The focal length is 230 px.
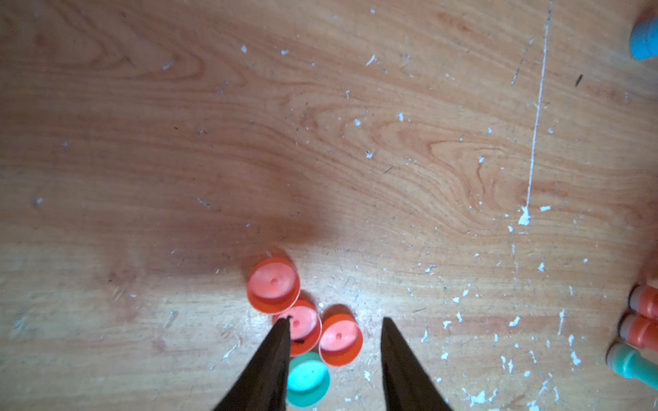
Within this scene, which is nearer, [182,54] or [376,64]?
[182,54]

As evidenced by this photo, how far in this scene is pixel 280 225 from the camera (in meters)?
0.122

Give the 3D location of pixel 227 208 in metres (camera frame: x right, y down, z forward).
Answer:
(-0.052, 0.004, 0.114)

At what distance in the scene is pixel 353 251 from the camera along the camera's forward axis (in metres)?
0.135

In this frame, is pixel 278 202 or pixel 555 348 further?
pixel 555 348

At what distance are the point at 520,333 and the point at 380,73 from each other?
0.211 meters

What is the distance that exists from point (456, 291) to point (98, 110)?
0.216 meters

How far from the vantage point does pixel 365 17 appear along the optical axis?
0.122m

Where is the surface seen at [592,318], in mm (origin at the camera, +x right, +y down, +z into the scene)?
(231, 100, 204)

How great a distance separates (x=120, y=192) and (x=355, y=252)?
11.7cm

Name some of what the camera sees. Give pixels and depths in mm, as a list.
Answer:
- red cap [340,341]: 134 mm
- teal cap [307,379]: 132 mm

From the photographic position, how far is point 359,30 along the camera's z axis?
12.2 cm

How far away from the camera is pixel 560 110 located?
0.167 m

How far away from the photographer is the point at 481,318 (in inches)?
6.62

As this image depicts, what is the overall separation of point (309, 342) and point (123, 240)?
103mm

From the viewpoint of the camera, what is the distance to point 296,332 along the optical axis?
0.419ft

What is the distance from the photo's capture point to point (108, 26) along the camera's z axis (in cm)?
9.5
